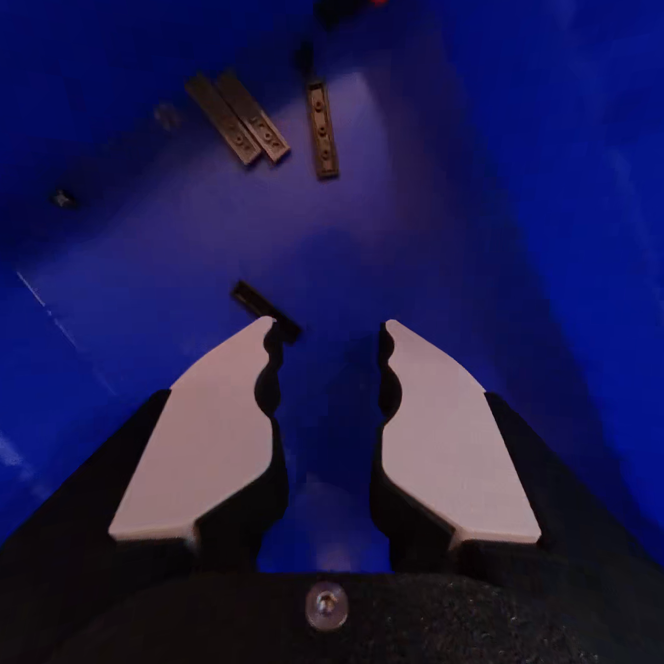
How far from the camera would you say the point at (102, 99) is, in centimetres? About 12.2 cm.
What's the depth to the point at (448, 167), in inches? About 5.8 in.
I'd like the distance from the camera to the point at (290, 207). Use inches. About 5.9 in.
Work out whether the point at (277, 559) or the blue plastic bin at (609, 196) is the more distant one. The point at (277, 559).
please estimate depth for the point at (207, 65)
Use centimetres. About 13.3 cm.
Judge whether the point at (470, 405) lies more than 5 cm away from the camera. Yes.
